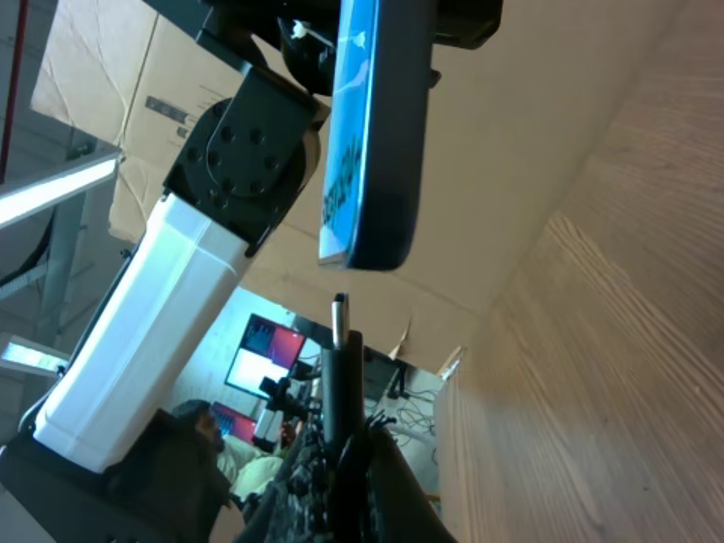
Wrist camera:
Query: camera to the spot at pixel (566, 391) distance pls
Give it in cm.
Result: 53.9 cm
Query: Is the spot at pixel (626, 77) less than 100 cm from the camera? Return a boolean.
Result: true
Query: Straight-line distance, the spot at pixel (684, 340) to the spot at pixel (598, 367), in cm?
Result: 10.4 cm
